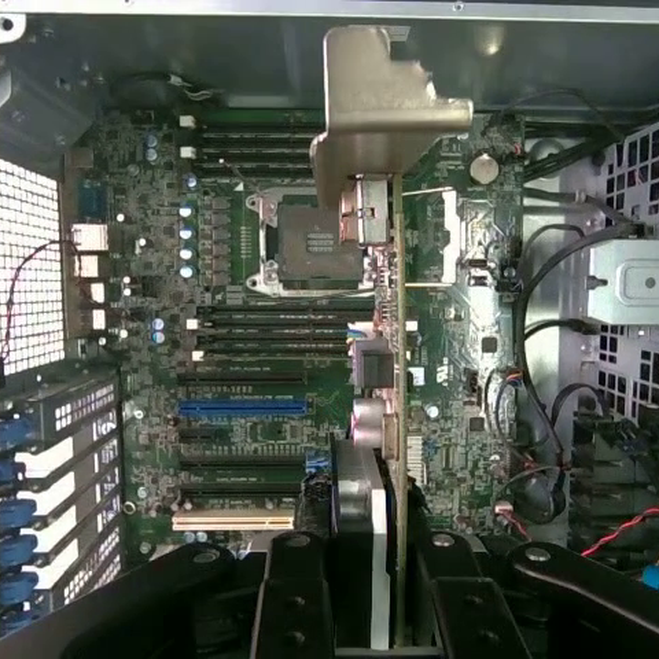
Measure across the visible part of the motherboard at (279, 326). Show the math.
Physical size ≈ 28.8 cm
Edge pixels: (98, 340), (508, 310)
Apparent size = sqrt((508 - 98)^2 + (340 - 310)^2) = 411 px
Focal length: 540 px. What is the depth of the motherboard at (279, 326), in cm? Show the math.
Depth = focal length * physical size / apparent size = 540 * 28.8 / 411 = 37.8 cm
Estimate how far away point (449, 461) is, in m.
0.394
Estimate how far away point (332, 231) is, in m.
0.374
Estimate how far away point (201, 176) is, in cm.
36.9
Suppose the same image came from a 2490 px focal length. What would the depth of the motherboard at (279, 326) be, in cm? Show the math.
Depth = focal length * physical size / apparent size = 2490 * 28.8 / 411 = 174.5 cm
